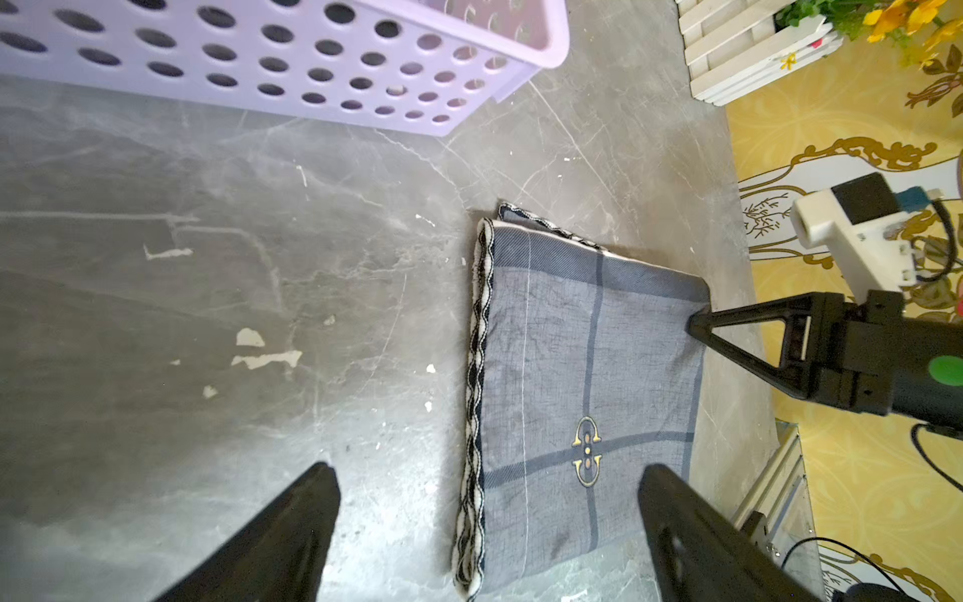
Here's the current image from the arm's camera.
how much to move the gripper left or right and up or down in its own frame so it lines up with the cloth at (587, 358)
The in-plane displacement from the gripper axis to the cloth at (587, 358) amounts to 7.3 cm to the right and 6.0 cm down.
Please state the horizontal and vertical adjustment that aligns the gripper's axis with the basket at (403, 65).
Go 3.0 cm to the left and 10.2 cm up.
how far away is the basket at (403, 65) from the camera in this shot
Depth: 12.5 cm.
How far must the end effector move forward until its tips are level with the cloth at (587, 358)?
Roughly 13.3 cm ahead of the tips.
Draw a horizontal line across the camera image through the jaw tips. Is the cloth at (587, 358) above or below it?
The cloth at (587, 358) appears above the jaw tips in the camera image.
